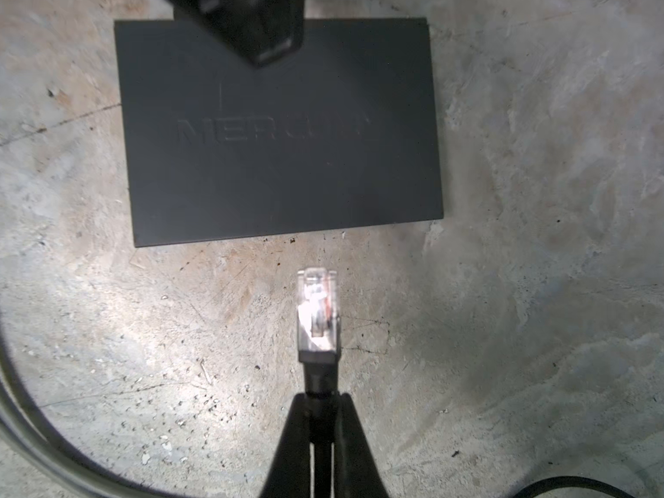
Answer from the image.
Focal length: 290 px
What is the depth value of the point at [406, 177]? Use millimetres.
The point at [406, 177] is at a depth of 157 millimeters.

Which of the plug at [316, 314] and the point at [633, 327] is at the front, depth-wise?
Looking at the plug at [316, 314] and the point at [633, 327], what sits nearer the lens is the plug at [316, 314].

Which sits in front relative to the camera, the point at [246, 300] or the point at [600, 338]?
The point at [246, 300] and the point at [600, 338] differ in depth, and the closer of them is the point at [246, 300].

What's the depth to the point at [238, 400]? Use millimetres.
The picture puts the point at [238, 400] at a depth of 169 millimeters.

